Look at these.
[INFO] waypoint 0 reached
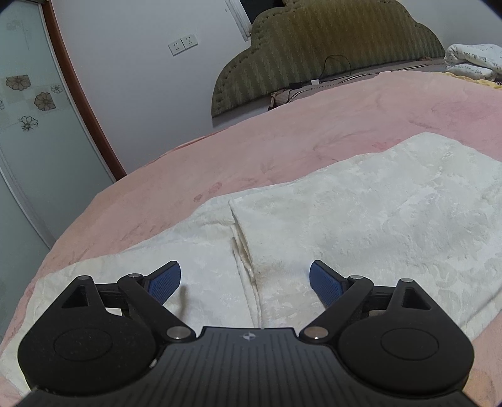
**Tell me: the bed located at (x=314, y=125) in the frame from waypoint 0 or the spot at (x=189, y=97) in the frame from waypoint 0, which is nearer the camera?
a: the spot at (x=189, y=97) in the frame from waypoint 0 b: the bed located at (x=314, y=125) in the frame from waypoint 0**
b

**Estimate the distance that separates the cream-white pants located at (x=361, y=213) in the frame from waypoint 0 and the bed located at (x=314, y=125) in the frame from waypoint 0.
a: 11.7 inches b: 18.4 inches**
a

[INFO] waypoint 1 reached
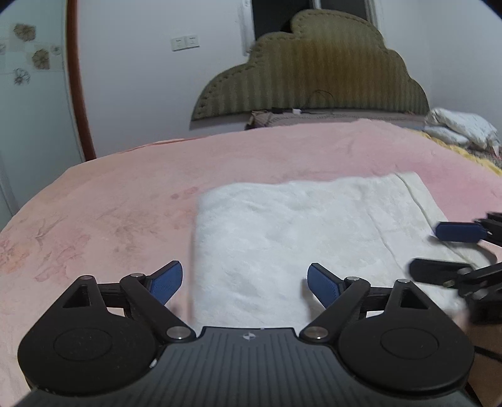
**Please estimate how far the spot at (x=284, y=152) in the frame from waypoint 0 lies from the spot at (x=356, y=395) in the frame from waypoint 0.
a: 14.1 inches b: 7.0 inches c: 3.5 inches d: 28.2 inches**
a

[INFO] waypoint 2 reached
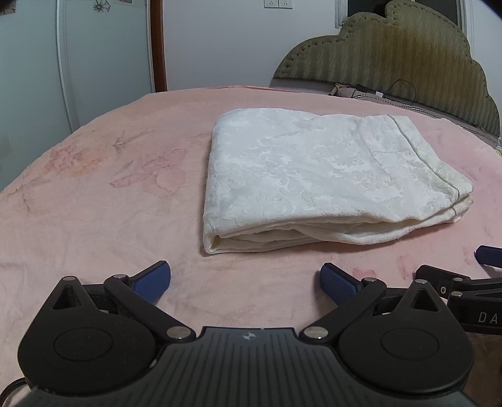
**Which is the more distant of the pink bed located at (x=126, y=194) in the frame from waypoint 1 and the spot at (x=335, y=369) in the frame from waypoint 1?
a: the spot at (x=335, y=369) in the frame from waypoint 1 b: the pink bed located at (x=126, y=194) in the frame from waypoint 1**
b

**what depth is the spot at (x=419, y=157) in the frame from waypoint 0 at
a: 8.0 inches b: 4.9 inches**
a

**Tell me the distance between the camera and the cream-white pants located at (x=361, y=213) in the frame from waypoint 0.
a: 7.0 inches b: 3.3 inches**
a

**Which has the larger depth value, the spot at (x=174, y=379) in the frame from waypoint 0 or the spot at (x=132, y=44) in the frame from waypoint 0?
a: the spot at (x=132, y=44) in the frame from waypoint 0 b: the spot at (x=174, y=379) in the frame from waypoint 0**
a

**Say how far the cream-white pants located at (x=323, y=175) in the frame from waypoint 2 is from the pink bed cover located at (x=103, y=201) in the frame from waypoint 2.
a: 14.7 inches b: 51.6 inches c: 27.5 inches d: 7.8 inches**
d

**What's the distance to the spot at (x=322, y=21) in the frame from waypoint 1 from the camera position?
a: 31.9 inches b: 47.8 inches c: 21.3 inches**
b

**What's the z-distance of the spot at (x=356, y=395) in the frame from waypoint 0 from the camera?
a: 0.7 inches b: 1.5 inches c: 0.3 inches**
b

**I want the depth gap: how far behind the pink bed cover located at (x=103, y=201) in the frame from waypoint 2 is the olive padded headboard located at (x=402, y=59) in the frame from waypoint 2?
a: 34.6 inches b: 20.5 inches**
a

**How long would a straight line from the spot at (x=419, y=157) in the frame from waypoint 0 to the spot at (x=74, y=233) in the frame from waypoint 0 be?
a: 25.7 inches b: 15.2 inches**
a

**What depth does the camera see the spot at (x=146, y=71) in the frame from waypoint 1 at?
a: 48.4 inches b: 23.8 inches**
a

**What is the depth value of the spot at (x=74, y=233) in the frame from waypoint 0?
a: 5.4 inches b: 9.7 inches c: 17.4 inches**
c

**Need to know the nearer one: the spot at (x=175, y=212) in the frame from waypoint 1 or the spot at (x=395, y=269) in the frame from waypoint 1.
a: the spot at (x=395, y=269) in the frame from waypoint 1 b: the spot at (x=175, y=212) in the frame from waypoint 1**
a

